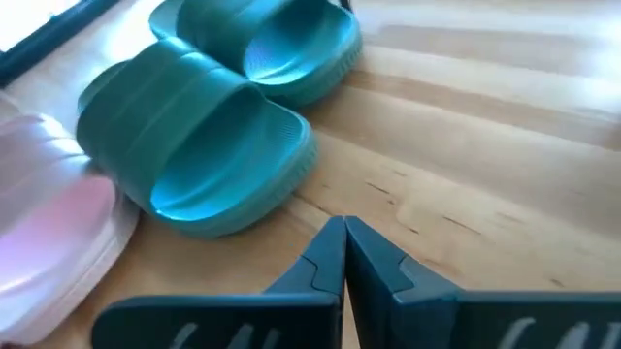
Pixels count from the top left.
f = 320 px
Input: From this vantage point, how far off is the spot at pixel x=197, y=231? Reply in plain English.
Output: From the viewpoint of this photo, the spot at pixel x=197, y=231 is 16.6 cm away.
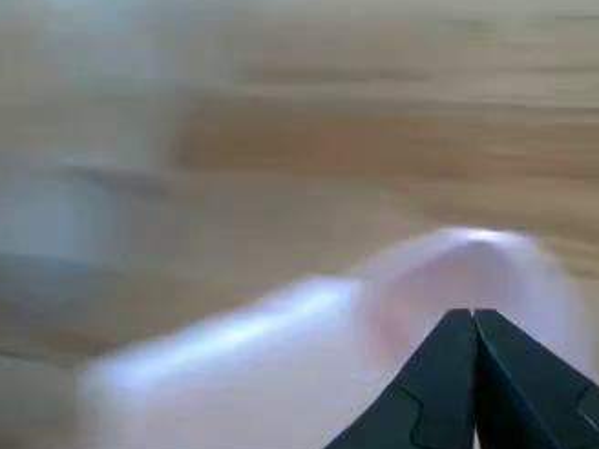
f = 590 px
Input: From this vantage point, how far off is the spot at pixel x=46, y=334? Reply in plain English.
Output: From the viewpoint of this photo, the spot at pixel x=46, y=334 is 28.1 cm away.
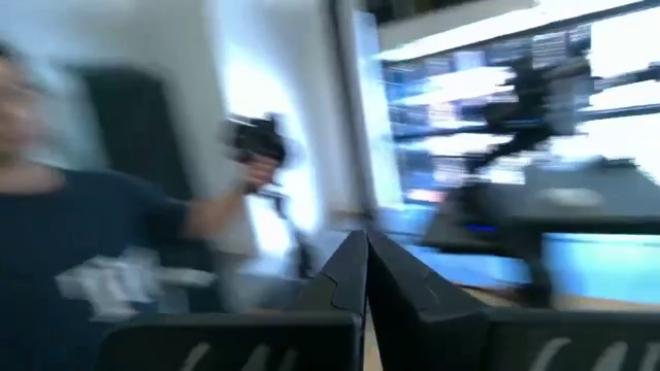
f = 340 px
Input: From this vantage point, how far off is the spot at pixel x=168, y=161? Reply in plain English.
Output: From the viewpoint of this photo, the spot at pixel x=168, y=161 is 200.5 cm away.
